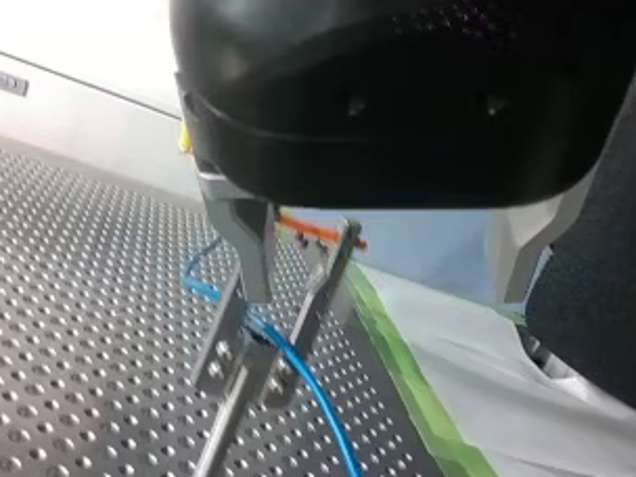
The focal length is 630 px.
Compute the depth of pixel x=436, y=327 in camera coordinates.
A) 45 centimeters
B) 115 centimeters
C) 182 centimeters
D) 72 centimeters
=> D
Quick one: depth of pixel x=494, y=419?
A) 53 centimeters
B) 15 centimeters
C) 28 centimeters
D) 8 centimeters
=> A
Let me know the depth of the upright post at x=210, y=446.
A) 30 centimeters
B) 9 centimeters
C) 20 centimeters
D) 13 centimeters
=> C
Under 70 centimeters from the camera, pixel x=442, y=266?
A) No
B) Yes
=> A
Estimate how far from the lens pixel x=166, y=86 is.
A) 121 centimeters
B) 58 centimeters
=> A
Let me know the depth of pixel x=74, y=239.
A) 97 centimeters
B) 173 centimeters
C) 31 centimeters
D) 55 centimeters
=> D
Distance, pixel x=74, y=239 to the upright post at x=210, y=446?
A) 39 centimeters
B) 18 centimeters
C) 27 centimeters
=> A
